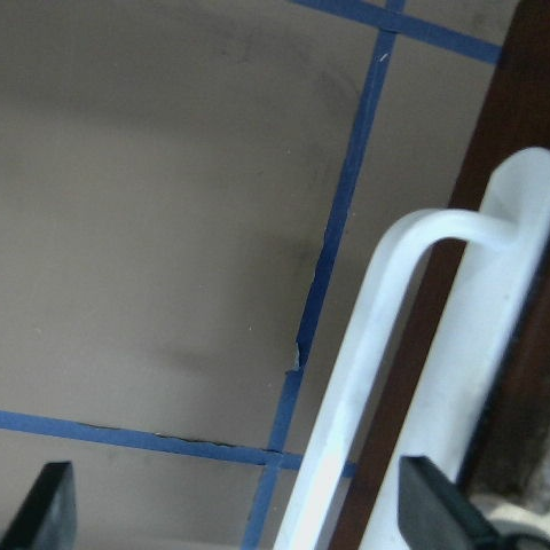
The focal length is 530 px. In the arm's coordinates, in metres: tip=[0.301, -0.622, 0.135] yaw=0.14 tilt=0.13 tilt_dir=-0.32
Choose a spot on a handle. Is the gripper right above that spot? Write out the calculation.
Handle: pixel (363, 379)
Where the gripper would land: (188, 348)
Error right in the image ≈ 0.034 m
Error up in the image ≈ 0.032 m, after correcting for the viewing angle (in raw pixels, the point is below the landing spot)
Image right, in the arm's axes = (cos(yaw), sin(yaw)) = (cos(0.14), sin(0.14)) = (0.990, 0.140)
Image up, in the arm's axes = (-sin(yaw), cos(yaw)) = (-0.140, 0.990)
Move = error right × image right + error up × image up = 0.034 × (0.990, 0.140) + 0.032 × (-0.140, 0.990) = (0.029, 0.036) m
Goal = tip + move = (0.301, -0.622) + (0.029, 0.036) = (0.330, -0.586) m
Distance to move = √(0.029² + 0.036²) = 0.046 m
Lined up (within 0.02 m)? 0.046 ≥ 0.02, so no
